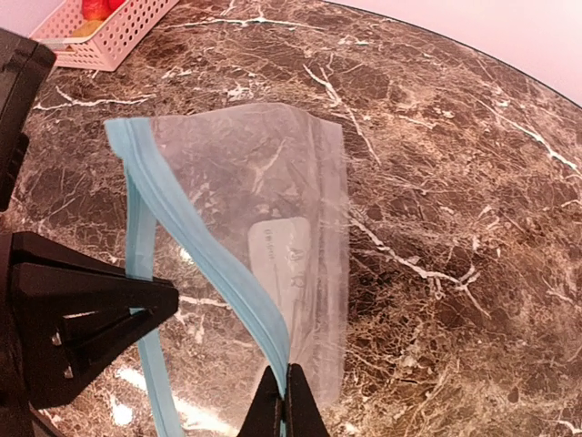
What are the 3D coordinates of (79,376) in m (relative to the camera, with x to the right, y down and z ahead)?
(-0.085, 0.066, 0.100)

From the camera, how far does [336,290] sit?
0.896 ft

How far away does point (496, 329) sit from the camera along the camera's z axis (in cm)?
24.9

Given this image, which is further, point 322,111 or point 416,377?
point 322,111

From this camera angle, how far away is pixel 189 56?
393 millimetres

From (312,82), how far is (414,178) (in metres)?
0.170

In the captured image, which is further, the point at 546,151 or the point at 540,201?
the point at 546,151

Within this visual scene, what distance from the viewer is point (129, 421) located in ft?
0.784

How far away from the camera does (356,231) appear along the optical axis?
0.960 feet

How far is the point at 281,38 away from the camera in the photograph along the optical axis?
39.3cm

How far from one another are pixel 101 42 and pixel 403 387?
55.6cm

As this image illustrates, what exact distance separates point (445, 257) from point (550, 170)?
21.9cm

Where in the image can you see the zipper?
[211,259]

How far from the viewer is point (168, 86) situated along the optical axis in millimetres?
375

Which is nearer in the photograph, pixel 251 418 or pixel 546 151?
pixel 251 418

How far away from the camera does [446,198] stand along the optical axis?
0.979 ft

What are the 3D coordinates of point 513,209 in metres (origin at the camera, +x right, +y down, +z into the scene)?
(0.263, -0.011, 0.288)

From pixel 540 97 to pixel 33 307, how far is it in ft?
1.940
